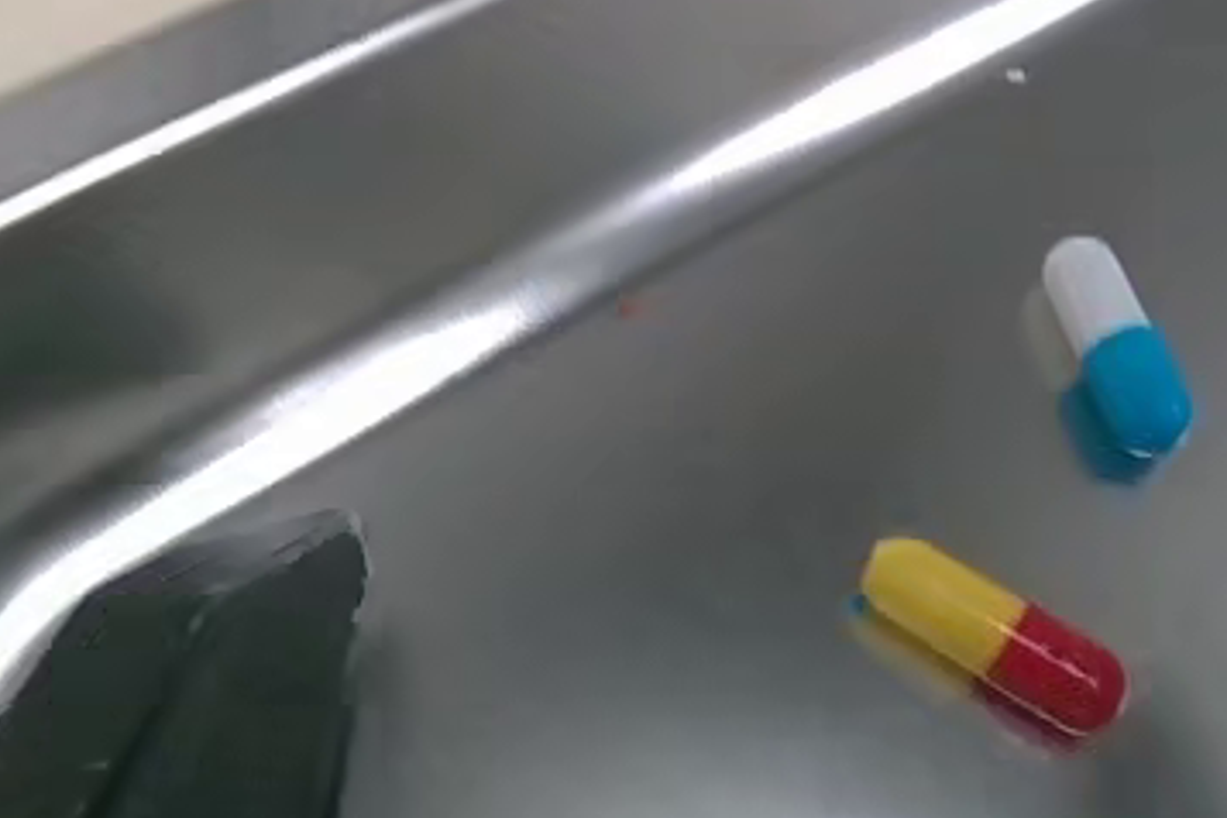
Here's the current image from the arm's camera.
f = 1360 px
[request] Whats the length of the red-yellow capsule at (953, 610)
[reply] 0.9 inches.
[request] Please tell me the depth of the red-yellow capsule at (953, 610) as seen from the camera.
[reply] 4.3 inches.
